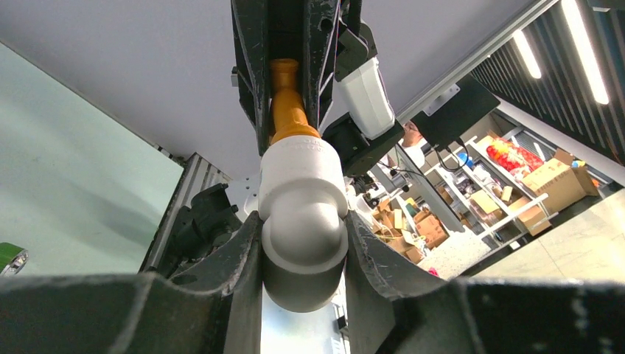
Question: If a radar at the camera scanned the scene, which of the white elbow fitting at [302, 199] or the orange faucet would give the longer echo delay?
Answer: The orange faucet

Question: If this photo were flipped upside down, would the orange faucet appear below the white elbow fitting?
Answer: Yes

